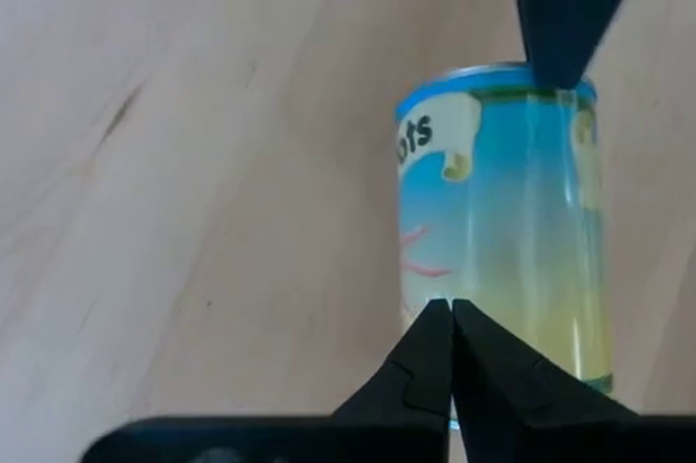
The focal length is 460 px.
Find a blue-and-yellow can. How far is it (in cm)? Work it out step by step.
Location: (497, 155)
Endpoints: (401, 236), (601, 225)
Size in the image = sqrt((601 - 401)^2 + (236 - 225)^2) = 200 px
True size ≈ 5.6 cm
Distance from the camera = focal length * true size / size in the image = 460 * 5.6 / 200 = 12.9 cm
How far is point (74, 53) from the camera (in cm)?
17.5
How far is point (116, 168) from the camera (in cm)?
17.2
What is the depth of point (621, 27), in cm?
20.5
